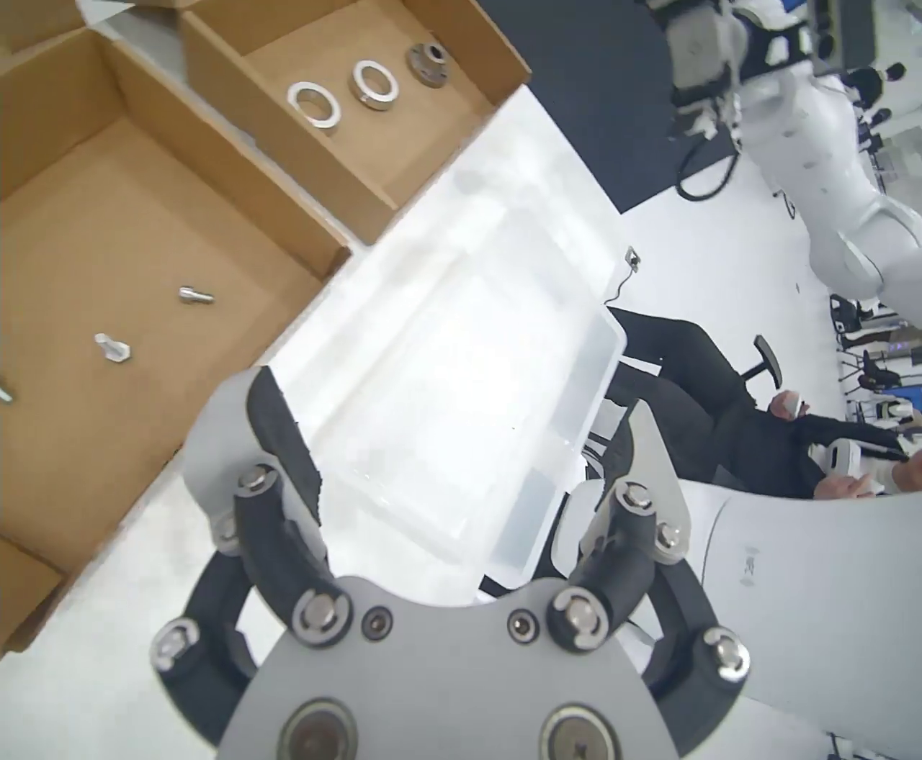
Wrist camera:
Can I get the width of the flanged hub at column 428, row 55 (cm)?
4.8

